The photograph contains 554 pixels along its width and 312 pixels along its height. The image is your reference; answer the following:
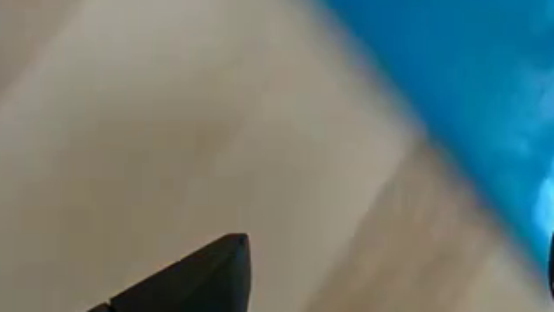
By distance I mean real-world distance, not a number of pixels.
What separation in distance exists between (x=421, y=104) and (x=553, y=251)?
0.218 ft

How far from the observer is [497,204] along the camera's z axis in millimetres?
173

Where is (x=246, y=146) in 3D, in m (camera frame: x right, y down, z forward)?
(-0.007, -0.002, 0.144)

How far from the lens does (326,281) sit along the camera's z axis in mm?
156

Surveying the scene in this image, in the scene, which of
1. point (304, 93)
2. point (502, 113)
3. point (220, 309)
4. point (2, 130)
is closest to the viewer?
point (220, 309)

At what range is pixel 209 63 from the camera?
139mm

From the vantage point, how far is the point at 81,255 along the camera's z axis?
0.13 metres

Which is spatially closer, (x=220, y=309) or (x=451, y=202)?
(x=220, y=309)

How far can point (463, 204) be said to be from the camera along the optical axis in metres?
0.17

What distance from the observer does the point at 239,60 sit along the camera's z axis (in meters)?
0.14

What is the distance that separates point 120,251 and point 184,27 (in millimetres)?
54

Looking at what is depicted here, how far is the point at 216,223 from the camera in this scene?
144 millimetres

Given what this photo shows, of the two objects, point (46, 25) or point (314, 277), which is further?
point (314, 277)

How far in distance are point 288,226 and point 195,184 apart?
0.089ft

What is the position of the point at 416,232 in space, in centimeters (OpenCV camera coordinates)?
(4.2, 2.3, 16.5)

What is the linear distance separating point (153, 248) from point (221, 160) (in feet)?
0.09

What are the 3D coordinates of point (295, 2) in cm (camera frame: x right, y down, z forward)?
(0.5, -3.9, 14.4)

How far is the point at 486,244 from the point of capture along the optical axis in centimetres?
17.5

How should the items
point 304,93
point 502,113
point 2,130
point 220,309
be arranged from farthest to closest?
1. point 502,113
2. point 304,93
3. point 2,130
4. point 220,309

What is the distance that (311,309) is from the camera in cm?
15.5

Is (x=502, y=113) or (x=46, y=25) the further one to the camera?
(x=502, y=113)

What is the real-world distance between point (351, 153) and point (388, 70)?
2.5cm

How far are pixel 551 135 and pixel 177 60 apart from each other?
121mm
